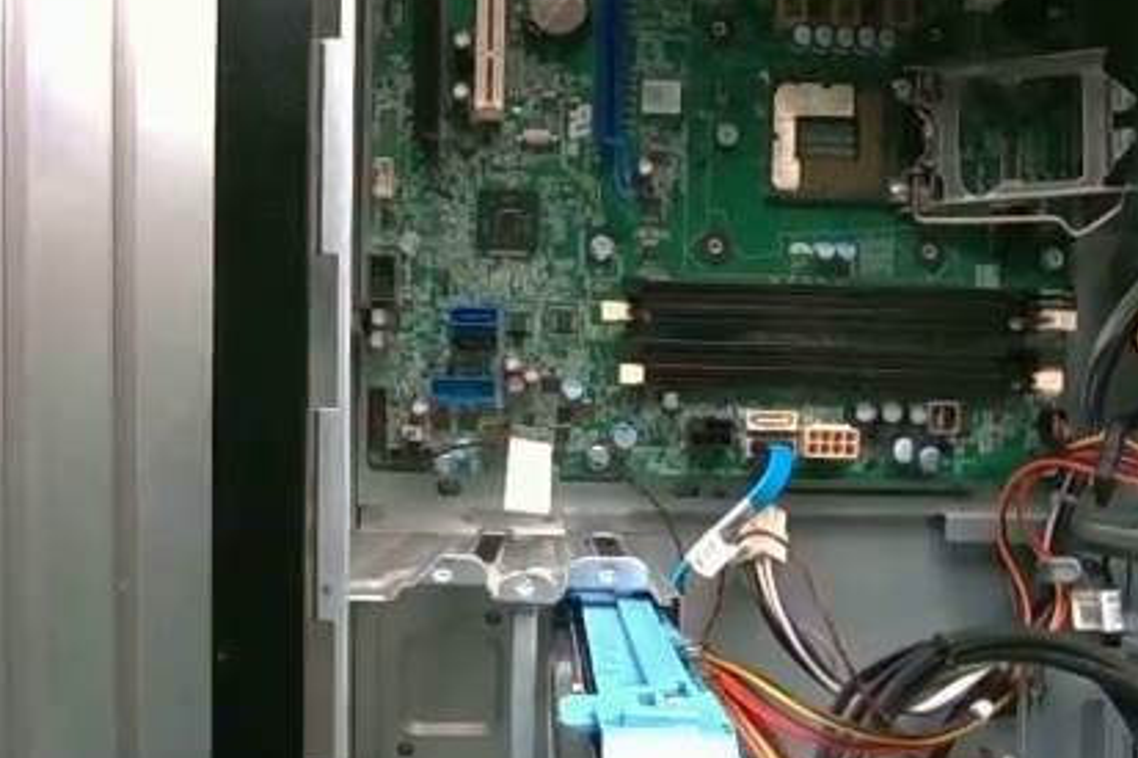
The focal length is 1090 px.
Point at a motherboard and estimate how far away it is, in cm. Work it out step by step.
Pixel: (739, 152)
Edges: (370, 133), (1100, 133)
Apparent span = 1100 - 370 = 730 px
Real span ≈ 24.4 cm
Depth = focal length × real span / apparent span = 1090 × 24.4 / 730 = 36.4 cm
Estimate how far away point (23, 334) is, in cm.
39.1
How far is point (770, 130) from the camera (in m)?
0.375
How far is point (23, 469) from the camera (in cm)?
39.2
